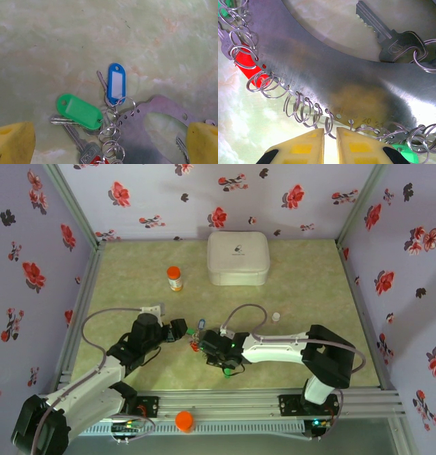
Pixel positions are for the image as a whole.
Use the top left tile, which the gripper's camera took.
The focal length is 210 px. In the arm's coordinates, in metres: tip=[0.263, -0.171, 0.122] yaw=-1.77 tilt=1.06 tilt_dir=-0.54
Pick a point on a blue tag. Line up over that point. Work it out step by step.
Blue tag: pixel (116, 82)
Going straight down, the gripper lands at: (45, 135)
Offset right in the picture ≈ 0.069 m
Offset up in the picture ≈ 0.059 m
Picture right, in the arm's axes = (cos(yaw), sin(yaw)) = (cos(-1.77), sin(-1.77)) = (-0.198, -0.980)
Picture up, in the arm's axes = (-sin(yaw), cos(yaw)) = (0.980, -0.198)
Move = offset right · picture right + offset up · picture up = 0.069 · (-0.198, -0.980) + 0.059 · (0.980, -0.198) = (0.044, -0.079) m
Goal = tip + move = (0.263, -0.171) + (0.044, -0.079) = (0.307, -0.250) m
Distance to move = √(0.044² + (-0.079)²) = 0.090 m
Lined up before the move (within 0.02 m)? 0.090 ≥ 0.02, so no
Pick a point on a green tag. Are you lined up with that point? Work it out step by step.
Green tag: pixel (79, 110)
Going straight down, the gripper lands at: (45, 135)
Offset right in the picture ≈ 0.027 m
Offset up in the picture ≈ 0.023 m
Picture right, in the arm's axes = (cos(yaw), sin(yaw)) = (cos(-1.77), sin(-1.77)) = (-0.198, -0.980)
Picture up, in the arm's axes = (-sin(yaw), cos(yaw)) = (0.980, -0.198)
Move = offset right · picture right + offset up · picture up = 0.027 · (-0.198, -0.980) + 0.023 · (0.980, -0.198) = (0.017, -0.031) m
Goal = tip + move = (0.263, -0.171) + (0.017, -0.031) = (0.280, -0.202) m
Distance to move = √(0.017² + (-0.031)²) = 0.035 m
Lined up (within 0.02 m)? 0.035 ≥ 0.02, so no
